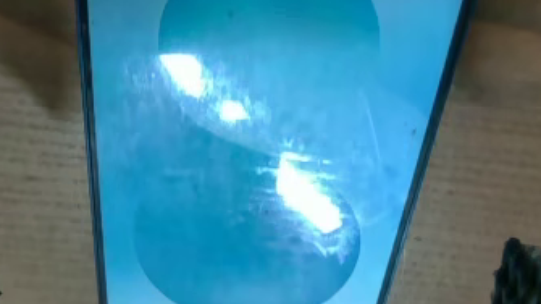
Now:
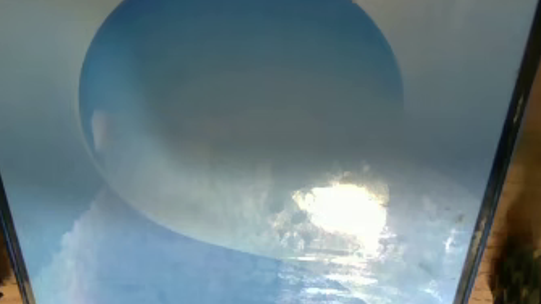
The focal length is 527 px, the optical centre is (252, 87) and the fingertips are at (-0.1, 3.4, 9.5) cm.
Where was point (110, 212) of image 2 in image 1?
[168, 117]
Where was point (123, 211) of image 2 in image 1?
[177, 116]
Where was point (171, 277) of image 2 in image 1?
[205, 170]
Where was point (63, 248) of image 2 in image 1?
[128, 143]
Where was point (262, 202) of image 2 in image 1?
[276, 114]
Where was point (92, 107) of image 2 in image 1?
[169, 36]
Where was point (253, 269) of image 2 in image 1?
[265, 166]
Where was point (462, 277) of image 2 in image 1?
[413, 178]
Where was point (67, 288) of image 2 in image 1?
[125, 176]
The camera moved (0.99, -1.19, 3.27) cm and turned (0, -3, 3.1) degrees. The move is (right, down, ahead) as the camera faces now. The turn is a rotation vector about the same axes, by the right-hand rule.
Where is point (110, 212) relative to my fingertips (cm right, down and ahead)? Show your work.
Same point in image 1: (168, 117)
Lens distortion: small
Corrected for the turn = (168, 117) rotated by (0, 3, -3.1) degrees = (198, 121)
Parallax in y = 121 - 212 = -91 px
Pixels from centre = 121 - 87 = 34 px
Depth = (focal length * move down - pixels from centre * move ahead) / parallax = (527 * (-1.19) - 34 * 3.27) / (-91) = (-627.13 - 111.18) / (-91) = -738.31 / (-91) = 8.1 cm
Right of the camera = (x - centre x) * depth / focal length = (110 - 252) * 8.1 / 527 = -2.2 cm
Down from the camera = (y - centre y) * depth / focal length = (212 - 87) * 8.1 / 527 = 1.9 cm
From the fingertips = (right, down, depth) - fingertips = (-2.2, 1.9, 8.1) - (-0.1, 3.4, 9.5) = (-2.1, -1.5, -1.4) cm
Would closing now pinch that exact spot? no
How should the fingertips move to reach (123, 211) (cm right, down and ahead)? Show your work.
Same point in image 1: (177, 116)
Lens distortion: small
Corrected for the turn = (177, 116) rotated by (0, 3, -3.1) degrees = (207, 119)
Parallax in y = 119 - 211 = -92 px
Pixels from centre = 119 - 87 = 32 px
Depth = (focal length * move down - pixels from centre * move ahead) / parallax = (527 * (-1.19) - 32 * 3.27) / (-92) = (-627.13 - 104.64) / (-92) = -731.77 / (-92) = 8.0 cm
Right of the camera = (x - centre x) * depth / focal length = (123 - 252) * 8.0 / 527 = -2.0 cm
Down from the camera = (y - centre y) * depth / focal length = (211 - 87) * 8.0 / 527 = 1.9 cm
From the fingertips = (right, down, depth) - fingertips = (-2.0, 1.9, 8.0) - (-0.1, 3.4, 9.5) = (-1.9, -1.5, -1.5) cm
Would closing now pinch that exact spot? no
